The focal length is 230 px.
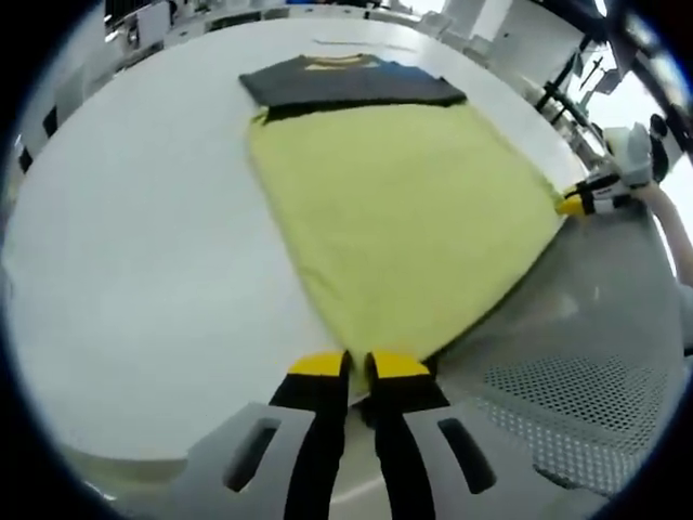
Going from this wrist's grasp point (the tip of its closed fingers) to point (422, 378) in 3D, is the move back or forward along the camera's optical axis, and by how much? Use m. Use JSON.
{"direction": "back", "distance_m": 0.040}

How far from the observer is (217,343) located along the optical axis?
10.8 centimetres

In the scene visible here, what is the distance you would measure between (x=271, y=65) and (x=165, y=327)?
0.39m

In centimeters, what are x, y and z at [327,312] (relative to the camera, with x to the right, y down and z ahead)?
(-1.6, 3.3, 12.7)

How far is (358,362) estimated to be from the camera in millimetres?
117

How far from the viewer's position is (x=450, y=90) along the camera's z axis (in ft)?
0.96

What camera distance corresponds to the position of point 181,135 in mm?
169

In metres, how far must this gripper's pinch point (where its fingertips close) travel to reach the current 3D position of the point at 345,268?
0.04

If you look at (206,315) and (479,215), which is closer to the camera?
(206,315)

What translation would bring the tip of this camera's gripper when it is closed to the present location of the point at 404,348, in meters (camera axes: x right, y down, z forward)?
(0.031, 0.005, 0.001)

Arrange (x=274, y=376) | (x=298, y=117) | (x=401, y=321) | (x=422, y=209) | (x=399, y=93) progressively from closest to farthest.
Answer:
(x=274, y=376), (x=401, y=321), (x=422, y=209), (x=298, y=117), (x=399, y=93)

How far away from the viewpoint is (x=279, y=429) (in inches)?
2.02

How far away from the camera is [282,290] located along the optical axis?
12.9cm

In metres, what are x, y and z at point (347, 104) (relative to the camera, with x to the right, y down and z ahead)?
(-0.010, -0.171, 0.222)

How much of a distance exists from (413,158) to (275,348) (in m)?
0.18

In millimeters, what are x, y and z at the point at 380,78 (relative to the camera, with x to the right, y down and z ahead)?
(38, -268, 273)

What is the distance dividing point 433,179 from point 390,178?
4.2 centimetres

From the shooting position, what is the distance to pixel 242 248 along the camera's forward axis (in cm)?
13.4

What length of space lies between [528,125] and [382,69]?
0.39m

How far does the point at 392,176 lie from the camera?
176mm

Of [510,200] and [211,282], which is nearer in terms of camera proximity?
[211,282]

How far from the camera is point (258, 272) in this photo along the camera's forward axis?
0.13 m

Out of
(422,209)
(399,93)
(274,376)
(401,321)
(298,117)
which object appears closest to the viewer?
(274,376)

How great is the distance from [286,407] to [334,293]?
0.07 metres

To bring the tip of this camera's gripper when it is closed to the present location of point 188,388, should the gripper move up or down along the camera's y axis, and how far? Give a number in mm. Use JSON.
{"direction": "down", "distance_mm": 29}

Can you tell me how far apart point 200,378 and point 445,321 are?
0.16 m

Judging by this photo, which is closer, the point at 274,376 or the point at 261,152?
the point at 274,376
